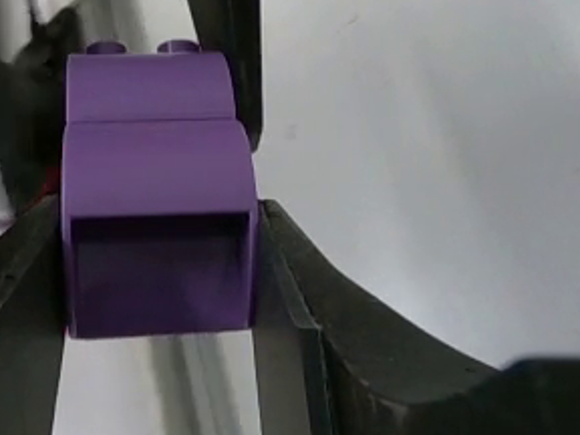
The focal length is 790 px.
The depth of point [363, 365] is 0.077 metres.
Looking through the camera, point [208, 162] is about 0.131 metres away.
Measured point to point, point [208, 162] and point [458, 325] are 0.240 metres apart.
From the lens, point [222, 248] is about 0.134 metres away.
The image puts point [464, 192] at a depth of 0.361 metres.
